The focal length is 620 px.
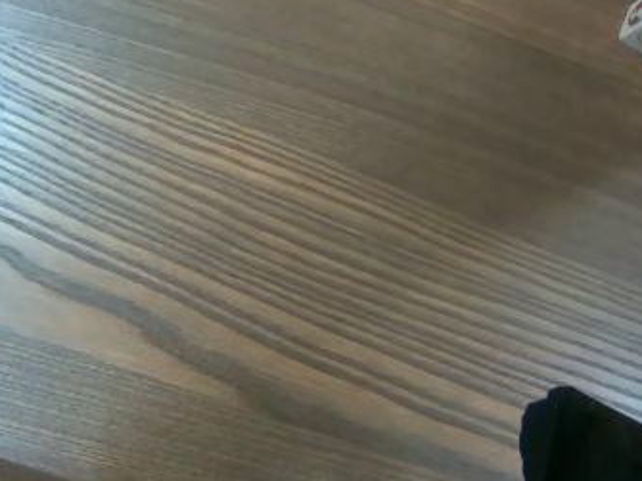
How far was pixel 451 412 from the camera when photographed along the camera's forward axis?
37.1 centimetres

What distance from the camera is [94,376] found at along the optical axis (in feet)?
1.073

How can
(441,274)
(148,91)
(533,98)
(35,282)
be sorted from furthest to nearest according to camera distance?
(533,98) > (441,274) > (148,91) > (35,282)

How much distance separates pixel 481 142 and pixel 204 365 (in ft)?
0.700

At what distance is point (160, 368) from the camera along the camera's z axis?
0.335m

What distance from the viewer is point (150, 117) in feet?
1.140

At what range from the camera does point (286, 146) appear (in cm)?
36.4

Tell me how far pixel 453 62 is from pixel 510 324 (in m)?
0.163

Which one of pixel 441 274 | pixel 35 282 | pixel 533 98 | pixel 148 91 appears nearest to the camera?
pixel 35 282

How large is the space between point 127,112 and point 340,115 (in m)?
0.126

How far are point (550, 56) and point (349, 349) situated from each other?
227mm

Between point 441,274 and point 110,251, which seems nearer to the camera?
point 110,251

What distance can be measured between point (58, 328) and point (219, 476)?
118 mm

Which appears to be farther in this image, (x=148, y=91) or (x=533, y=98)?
(x=533, y=98)

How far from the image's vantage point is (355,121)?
1.233ft

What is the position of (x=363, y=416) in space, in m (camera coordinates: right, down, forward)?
(0.022, 0.098, 0.359)

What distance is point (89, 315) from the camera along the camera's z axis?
0.329m

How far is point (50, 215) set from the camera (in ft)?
1.080

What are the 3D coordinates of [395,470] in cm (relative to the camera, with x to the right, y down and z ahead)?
(4.0, 12.7, 36.0)

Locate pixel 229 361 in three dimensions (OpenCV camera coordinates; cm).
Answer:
(-5.1, 6.6, 34.4)

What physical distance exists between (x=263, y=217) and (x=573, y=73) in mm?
222

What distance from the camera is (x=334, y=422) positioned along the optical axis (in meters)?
0.355
